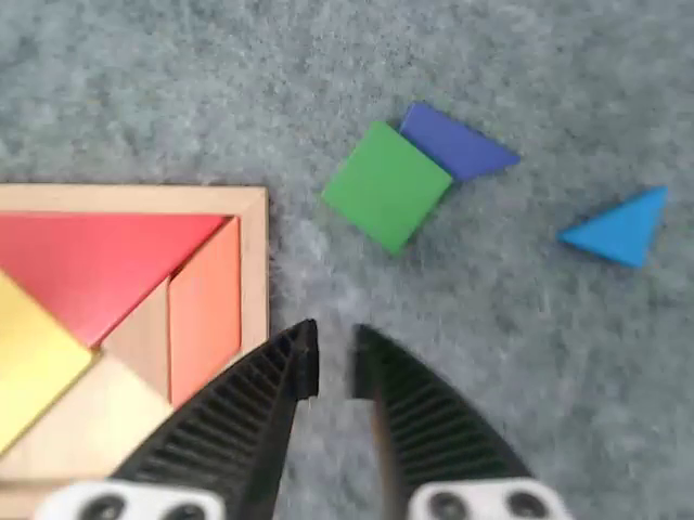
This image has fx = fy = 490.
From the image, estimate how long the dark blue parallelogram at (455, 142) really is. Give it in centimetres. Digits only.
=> 4.0
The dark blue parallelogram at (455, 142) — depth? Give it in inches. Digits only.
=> 7.4
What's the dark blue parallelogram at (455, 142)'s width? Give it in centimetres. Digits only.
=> 1.9
